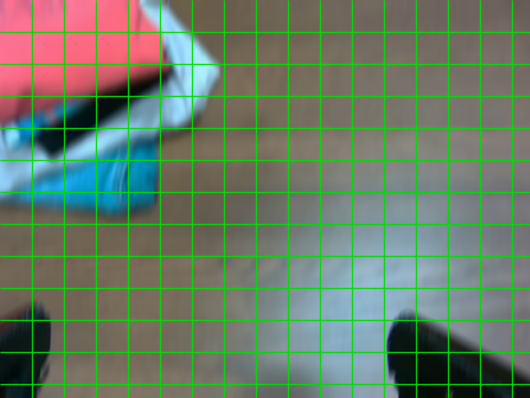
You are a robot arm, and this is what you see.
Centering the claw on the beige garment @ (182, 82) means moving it 5 centimetres to the left and 1 centimetre up.
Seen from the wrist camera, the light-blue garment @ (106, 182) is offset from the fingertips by 14 centimetres to the left.
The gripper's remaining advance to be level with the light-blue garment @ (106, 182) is 33 centimetres.
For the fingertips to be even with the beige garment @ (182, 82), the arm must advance 40 centimetres.
